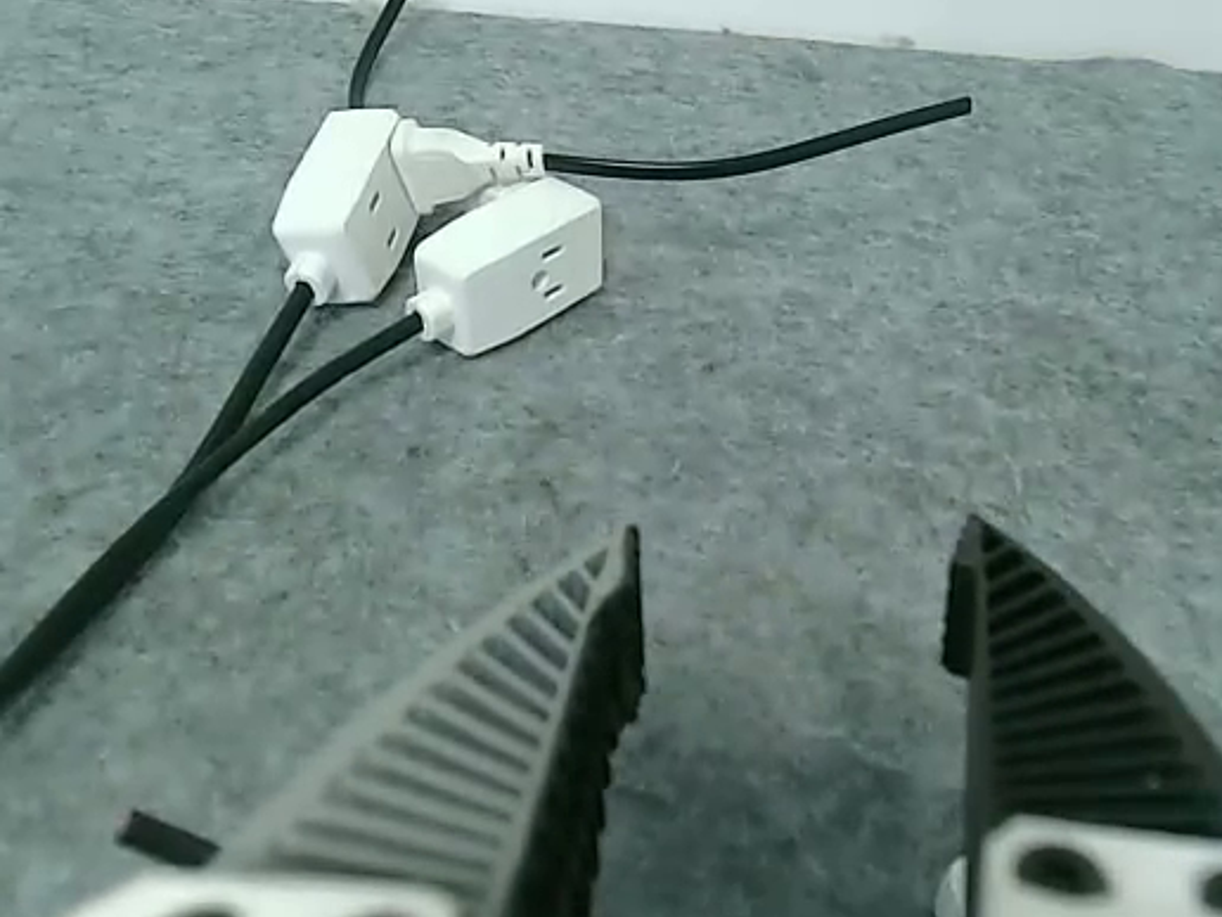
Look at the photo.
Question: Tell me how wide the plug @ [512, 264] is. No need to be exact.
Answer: 4 cm

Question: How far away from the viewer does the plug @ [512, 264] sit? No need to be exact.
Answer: 27 cm

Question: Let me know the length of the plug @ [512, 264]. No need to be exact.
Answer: 6 cm

